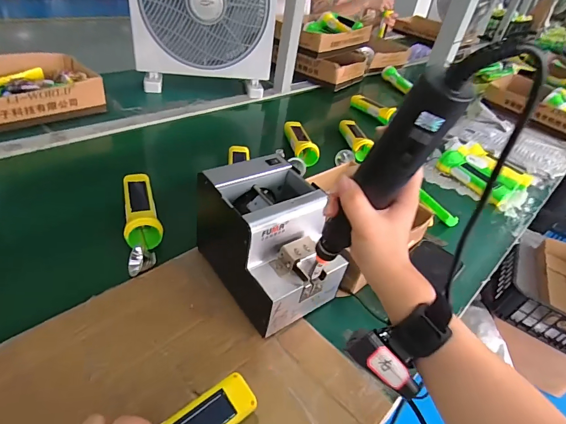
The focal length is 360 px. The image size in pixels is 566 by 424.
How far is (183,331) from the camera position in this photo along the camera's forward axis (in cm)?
44.4

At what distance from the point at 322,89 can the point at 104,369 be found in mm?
1025

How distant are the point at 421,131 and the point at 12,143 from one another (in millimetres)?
767

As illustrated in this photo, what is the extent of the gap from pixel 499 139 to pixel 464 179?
329mm

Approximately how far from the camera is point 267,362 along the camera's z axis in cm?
42.4

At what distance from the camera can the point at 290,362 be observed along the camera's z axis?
429 millimetres

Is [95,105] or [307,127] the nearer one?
[95,105]

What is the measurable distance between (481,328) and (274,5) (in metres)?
1.131

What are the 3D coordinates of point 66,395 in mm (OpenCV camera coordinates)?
(-217, 184, 358)

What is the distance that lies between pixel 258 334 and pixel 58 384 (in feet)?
0.708

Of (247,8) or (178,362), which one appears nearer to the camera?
(178,362)

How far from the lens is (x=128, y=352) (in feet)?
1.350

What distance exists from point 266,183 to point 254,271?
12.6cm

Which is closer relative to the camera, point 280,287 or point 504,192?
point 280,287

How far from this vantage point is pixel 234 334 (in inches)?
17.60

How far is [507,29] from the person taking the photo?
2.208 meters

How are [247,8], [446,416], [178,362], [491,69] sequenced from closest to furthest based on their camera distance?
[446,416] < [178,362] < [247,8] < [491,69]

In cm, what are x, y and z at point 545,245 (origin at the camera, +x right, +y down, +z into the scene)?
(97.7, 12.3, 133.1)

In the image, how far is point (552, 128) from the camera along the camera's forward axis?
111.0 centimetres

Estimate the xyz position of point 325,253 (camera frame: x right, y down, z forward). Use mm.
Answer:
(47, 45, 394)

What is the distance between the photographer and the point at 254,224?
0.401 m

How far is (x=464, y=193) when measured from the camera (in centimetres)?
78.5

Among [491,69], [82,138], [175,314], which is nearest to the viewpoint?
[175,314]
